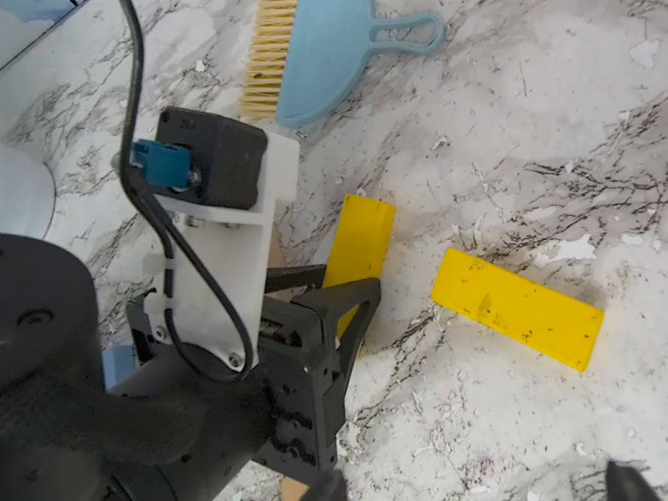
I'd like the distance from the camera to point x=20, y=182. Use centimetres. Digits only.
48.9

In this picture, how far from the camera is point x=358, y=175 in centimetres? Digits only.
33.1

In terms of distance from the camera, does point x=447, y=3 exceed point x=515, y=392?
yes

